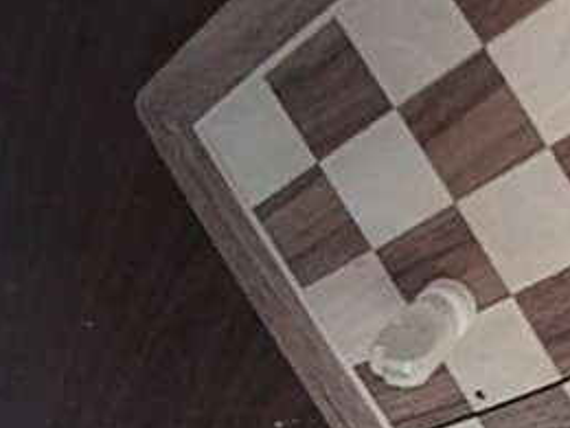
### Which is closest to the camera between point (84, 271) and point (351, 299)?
point (351, 299)

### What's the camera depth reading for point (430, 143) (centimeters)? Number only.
19.2

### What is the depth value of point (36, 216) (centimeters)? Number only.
34.7

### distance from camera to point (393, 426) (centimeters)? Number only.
23.0

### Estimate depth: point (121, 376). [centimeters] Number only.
34.9

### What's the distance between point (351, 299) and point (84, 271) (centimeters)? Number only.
16.2

